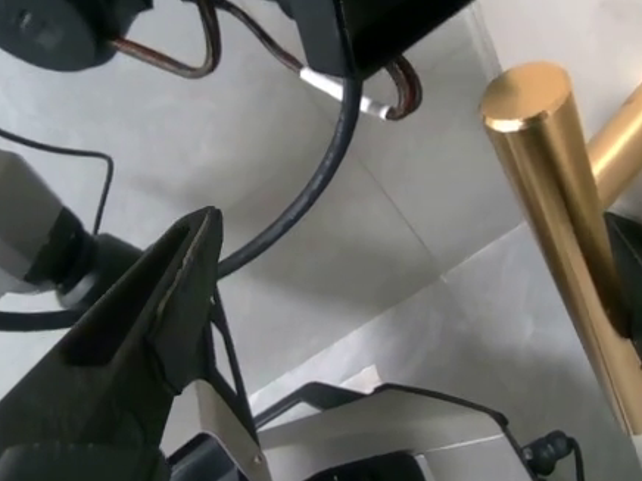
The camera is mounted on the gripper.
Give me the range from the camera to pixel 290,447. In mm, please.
741 millimetres, roughly.
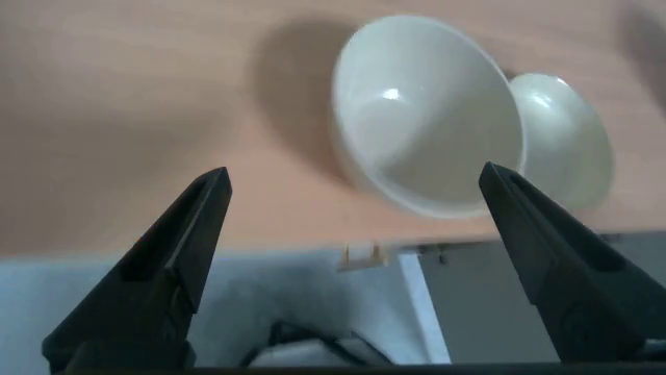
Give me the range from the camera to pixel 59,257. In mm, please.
168 millimetres, roughly.
